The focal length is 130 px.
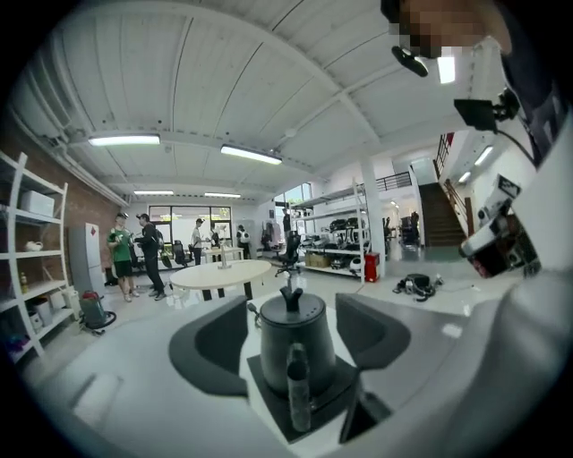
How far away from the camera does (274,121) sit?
5.965 feet

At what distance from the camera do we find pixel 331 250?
272.2 centimetres

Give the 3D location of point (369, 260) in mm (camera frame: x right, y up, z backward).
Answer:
(1426, -573, -2231)

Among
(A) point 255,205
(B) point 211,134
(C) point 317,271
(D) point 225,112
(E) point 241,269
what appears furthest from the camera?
(A) point 255,205

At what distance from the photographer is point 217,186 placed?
360.5cm

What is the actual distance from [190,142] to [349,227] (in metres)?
3.183

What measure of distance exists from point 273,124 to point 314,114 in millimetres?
683

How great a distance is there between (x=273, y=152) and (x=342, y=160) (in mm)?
1703

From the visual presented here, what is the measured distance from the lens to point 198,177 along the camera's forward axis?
10.538 feet

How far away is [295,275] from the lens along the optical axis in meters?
3.176

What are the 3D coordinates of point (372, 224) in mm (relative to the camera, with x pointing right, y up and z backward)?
(1671, 108, -2514)

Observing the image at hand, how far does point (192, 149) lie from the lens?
209.0 centimetres

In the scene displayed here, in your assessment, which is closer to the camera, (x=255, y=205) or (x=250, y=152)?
(x=250, y=152)

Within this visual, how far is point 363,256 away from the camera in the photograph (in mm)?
2313

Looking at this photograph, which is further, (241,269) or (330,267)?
(330,267)

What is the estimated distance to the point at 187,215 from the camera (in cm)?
401.8

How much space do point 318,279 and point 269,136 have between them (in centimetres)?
301.1
